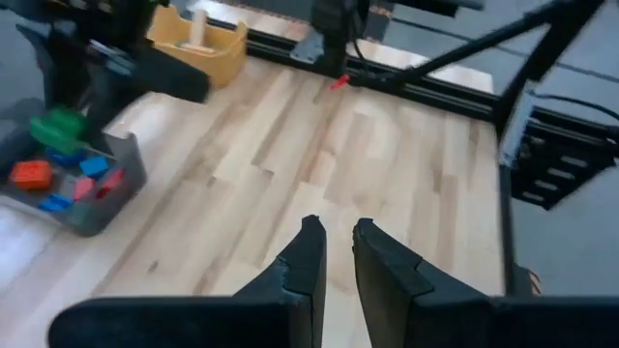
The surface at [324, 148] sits 547 millimeters from the camera.
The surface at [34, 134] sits 263 millimeters from the camera.
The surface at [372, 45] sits 752 millimeters from the camera.
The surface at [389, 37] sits 2506 millimeters from the camera.
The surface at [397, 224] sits 469 millimeters from the camera.
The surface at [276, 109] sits 594 millimeters from the camera.
